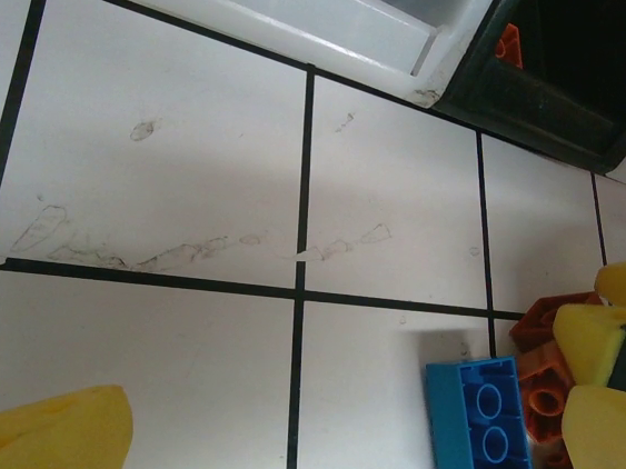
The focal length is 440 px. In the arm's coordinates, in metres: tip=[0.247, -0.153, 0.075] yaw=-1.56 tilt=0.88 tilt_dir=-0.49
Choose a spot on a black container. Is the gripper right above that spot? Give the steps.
Black container: at (609, 43)
Where the gripper would land: (246, 393)
Gap right in the image ≈ 0.178 m
Gap up in the image ≈ 0.181 m
Image right, in the arm's axes = (cos(yaw), sin(yaw)) = (cos(-1.56), sin(-1.56)) = (0.011, -1.000)
Image up, in the arm's axes = (-sin(yaw), cos(yaw)) = (1.000, 0.011)
Move = gap right × image right + gap up × image up = 0.178 × (0.011, -1.000) + 0.181 × (1.000, 0.011) = (0.183, -0.176) m
New position = tip + move = (0.247, -0.153) + (0.183, -0.176) = (0.430, -0.329) m
Length of the move = √(0.183² + (-0.176)²) = 0.254 m
Lined up (within 0.02 m)? 0.254 ≥ 0.02, so no
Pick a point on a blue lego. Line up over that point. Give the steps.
Blue lego: at (480, 445)
Where the gripper would land: (246, 393)
Gap right in the image ≈ 0.085 m
Gap up in the image ≈ -0.020 m
Image right, in the arm's axes = (cos(yaw), sin(yaw)) = (cos(-1.56), sin(-1.56)) = (0.011, -1.000)
Image up, in the arm's axes = (-sin(yaw), cos(yaw)) = (1.000, 0.011)
Move = gap right × image right + gap up × image up = 0.085 × (0.011, -1.000) + (-0.020) × (1.000, 0.011) = (-0.019, -0.085) m
New position = tip + move = (0.247, -0.153) + (-0.019, -0.085) = (0.228, -0.238) m
Length of the move = √((-0.019)² + (-0.085)²) = 0.087 m
Lined up to begin with (within 0.02 m)? 0.087 ≥ 0.02, so no
